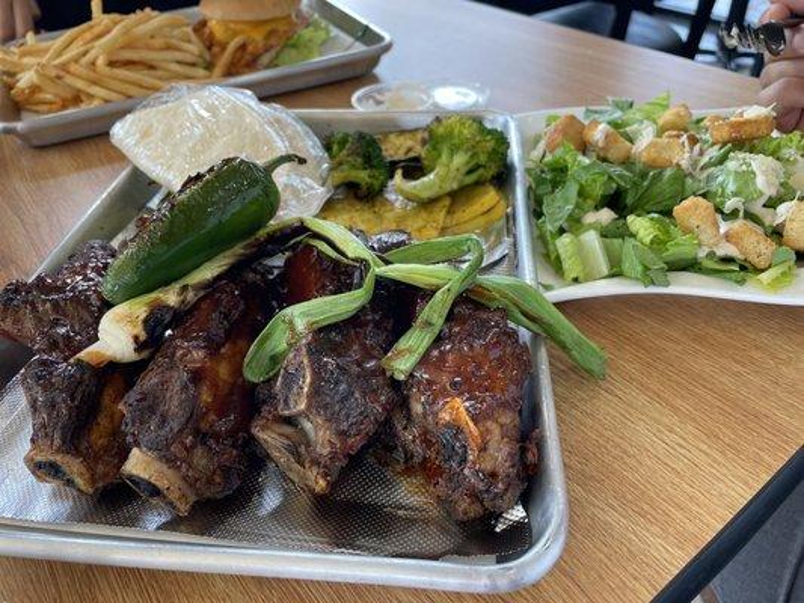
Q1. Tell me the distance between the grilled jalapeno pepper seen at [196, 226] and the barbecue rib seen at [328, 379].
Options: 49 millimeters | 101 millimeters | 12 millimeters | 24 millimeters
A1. 101 millimeters

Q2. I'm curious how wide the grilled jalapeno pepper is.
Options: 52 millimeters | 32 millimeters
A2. 32 millimeters

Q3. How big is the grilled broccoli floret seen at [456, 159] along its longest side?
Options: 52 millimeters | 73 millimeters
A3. 73 millimeters

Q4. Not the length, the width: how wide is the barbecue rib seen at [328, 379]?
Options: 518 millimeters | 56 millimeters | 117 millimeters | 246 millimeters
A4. 56 millimeters

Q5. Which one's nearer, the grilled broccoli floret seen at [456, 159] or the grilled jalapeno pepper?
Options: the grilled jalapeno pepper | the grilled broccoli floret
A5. the grilled jalapeno pepper

